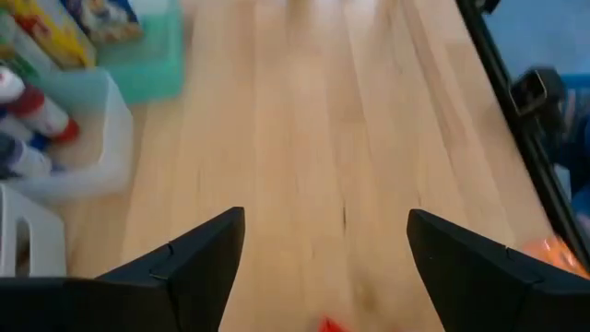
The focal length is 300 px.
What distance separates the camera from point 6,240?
0.779 feet

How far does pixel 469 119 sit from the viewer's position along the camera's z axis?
391 mm

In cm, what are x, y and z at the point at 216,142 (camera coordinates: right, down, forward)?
(-10.1, -3.3, 37.0)

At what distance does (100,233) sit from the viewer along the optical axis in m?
0.320

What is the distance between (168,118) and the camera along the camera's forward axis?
384 mm

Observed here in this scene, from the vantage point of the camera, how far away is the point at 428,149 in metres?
0.370

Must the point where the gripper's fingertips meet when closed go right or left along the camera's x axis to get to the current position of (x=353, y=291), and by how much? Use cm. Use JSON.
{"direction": "right", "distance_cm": 4.6}

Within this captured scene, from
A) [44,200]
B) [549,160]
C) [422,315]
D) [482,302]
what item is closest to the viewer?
[482,302]

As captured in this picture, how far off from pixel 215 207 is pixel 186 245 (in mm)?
270

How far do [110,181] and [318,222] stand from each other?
0.226 meters

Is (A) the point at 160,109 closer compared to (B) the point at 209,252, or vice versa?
(B) the point at 209,252

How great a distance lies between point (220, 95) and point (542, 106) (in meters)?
0.399

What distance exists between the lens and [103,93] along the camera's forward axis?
353 millimetres

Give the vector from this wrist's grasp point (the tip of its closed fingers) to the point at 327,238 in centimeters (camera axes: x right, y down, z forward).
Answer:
(2.2, 5.6, 21.3)

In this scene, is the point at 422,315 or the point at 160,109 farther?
the point at 160,109

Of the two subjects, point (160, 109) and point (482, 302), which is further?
point (160, 109)

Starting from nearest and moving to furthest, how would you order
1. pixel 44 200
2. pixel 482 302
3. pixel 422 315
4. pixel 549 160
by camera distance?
pixel 482 302 < pixel 422 315 < pixel 44 200 < pixel 549 160

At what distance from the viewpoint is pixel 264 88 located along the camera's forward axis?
40.7cm

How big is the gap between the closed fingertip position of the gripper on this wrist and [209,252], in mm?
47

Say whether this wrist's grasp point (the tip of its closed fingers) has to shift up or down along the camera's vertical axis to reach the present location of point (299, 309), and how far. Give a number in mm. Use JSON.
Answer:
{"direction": "down", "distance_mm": 119}

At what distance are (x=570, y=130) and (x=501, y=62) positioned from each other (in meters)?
0.134

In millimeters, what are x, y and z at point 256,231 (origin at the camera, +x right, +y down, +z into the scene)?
(-45, 67, 324)

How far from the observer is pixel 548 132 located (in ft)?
1.167

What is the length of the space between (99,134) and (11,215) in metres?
0.146

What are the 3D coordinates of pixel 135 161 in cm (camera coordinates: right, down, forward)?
(-19.5, -0.8, 35.7)

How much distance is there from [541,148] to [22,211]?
1.840ft

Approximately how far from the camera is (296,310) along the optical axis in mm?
292
